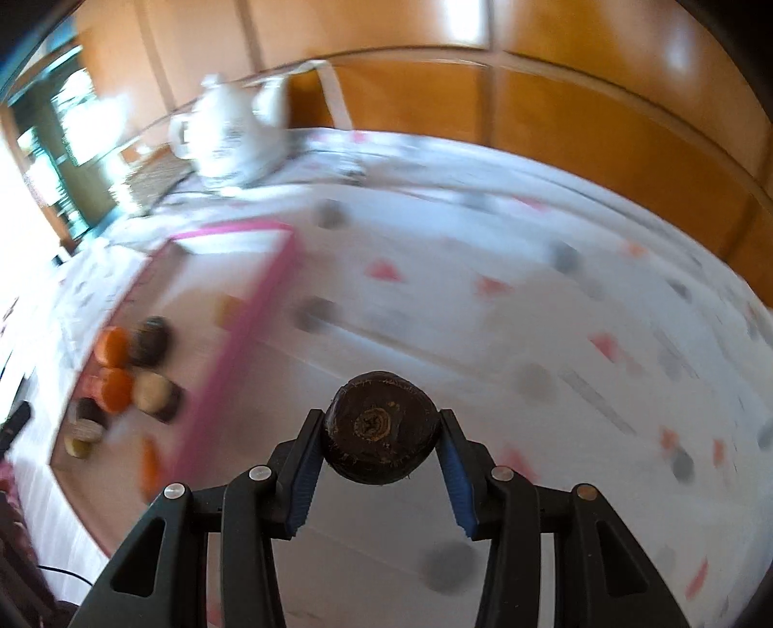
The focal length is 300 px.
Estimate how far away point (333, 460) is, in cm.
9.9
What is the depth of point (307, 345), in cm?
20.0
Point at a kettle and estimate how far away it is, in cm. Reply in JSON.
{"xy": [235, 138], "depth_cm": 29.8}
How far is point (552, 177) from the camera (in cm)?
26.8
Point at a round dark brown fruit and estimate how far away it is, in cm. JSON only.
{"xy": [382, 423], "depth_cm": 10.1}
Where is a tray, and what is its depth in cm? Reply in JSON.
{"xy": [245, 258], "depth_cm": 26.0}
